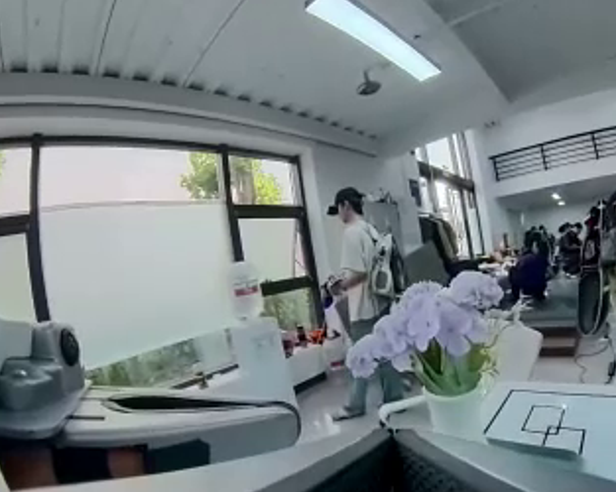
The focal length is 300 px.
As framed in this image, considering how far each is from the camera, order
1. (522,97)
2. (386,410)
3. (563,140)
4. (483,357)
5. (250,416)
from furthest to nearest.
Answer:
(563,140)
(522,97)
(386,410)
(483,357)
(250,416)

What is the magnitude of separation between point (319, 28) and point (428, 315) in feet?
7.897

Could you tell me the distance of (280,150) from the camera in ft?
11.217

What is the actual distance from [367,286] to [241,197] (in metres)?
1.922

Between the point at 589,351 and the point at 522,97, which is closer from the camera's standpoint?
the point at 589,351

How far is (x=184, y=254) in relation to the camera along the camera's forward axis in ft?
9.385

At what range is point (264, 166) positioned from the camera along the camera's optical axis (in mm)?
3416

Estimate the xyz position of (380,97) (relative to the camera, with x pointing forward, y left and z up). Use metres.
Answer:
(2.987, -0.691, 1.587)

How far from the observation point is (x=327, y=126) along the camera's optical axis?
3463mm

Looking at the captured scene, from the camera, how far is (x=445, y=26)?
1.690 m

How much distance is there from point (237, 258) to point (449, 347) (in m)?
2.953

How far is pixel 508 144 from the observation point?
13.183 ft

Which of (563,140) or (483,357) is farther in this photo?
(563,140)

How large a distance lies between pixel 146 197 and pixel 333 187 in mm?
1927

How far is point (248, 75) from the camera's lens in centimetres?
249.2

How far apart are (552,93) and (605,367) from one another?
2766 mm

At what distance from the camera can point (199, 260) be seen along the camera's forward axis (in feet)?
9.616

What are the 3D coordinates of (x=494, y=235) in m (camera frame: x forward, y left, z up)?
(4.245, -3.009, 0.259)

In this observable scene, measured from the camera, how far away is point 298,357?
2.787m

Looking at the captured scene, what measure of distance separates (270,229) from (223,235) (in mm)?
515

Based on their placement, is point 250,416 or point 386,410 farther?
point 386,410

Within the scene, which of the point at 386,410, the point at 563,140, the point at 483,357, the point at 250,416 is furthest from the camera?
the point at 563,140

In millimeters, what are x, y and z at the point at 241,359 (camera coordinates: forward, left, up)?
(2306, 555, -868)
